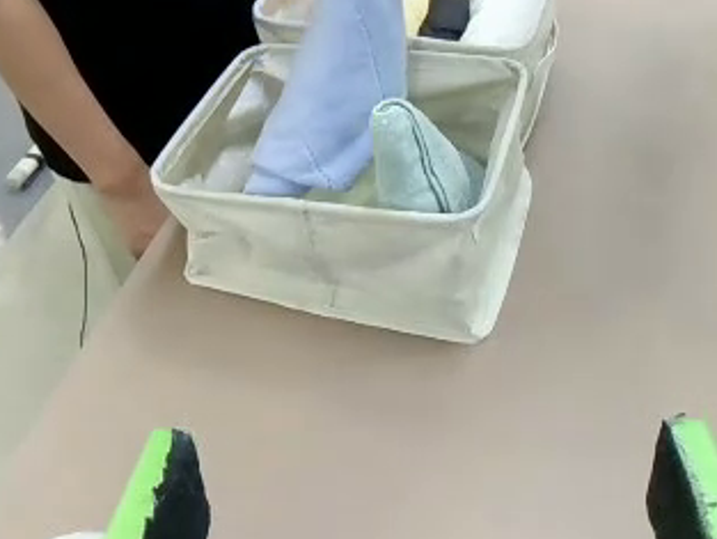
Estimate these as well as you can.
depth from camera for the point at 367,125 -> 633 mm
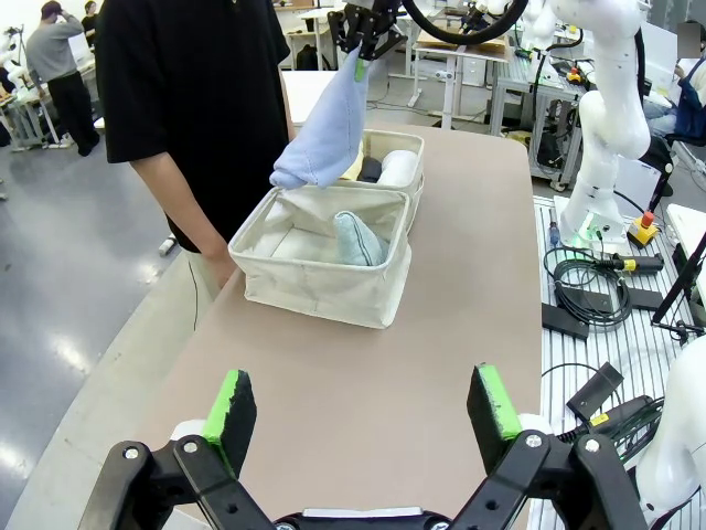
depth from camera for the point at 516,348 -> 627 mm
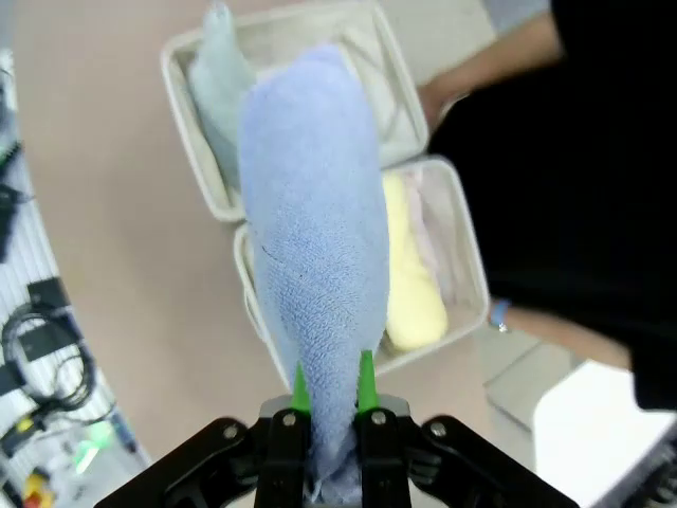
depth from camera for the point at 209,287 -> 529 mm
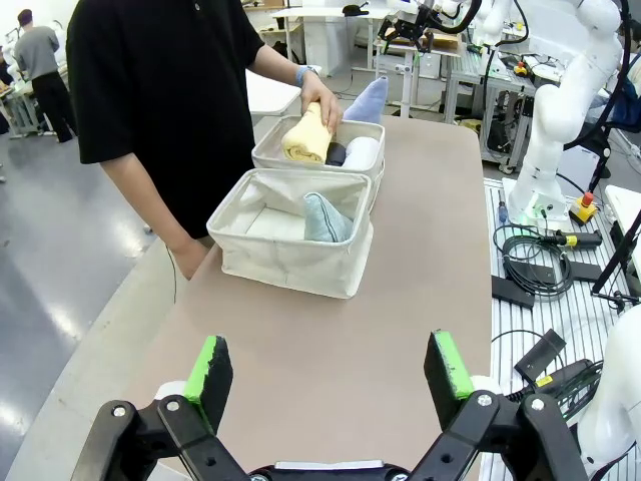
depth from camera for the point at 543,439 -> 76 mm
